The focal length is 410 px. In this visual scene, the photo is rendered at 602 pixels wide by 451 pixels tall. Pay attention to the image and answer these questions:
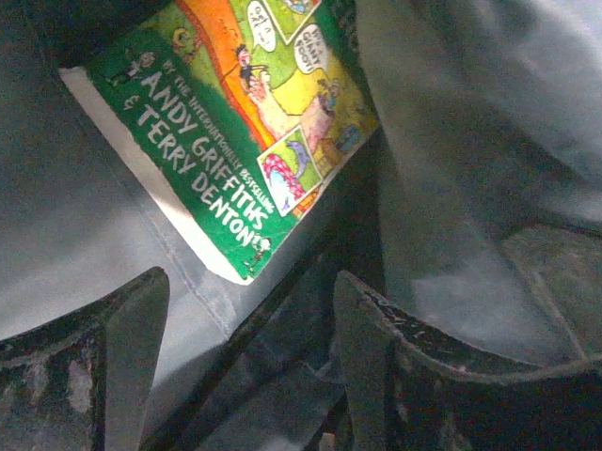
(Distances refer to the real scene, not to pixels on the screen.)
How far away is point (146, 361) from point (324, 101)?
177 mm

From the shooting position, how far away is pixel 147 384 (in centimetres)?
11.7

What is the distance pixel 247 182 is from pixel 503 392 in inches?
6.78

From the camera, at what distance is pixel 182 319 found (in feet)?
0.711

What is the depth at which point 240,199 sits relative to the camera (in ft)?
0.672

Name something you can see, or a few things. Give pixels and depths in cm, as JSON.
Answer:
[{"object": "green paperback book", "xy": [236, 141], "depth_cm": 19.9}]

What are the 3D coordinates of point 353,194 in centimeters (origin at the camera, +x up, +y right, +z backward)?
(2.1, 3.5, -27.9)

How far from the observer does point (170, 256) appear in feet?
0.670

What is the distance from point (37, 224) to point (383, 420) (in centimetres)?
15.0

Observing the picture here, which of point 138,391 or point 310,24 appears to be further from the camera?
point 310,24

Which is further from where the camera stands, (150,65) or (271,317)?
(271,317)

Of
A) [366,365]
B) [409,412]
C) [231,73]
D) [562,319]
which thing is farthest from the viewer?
[231,73]

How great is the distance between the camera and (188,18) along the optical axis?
17.0 centimetres

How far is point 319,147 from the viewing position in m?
0.242

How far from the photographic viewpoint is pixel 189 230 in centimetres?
19.1

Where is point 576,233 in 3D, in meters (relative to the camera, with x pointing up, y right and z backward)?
(-0.002, 0.077, -0.119)

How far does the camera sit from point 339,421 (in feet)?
0.769
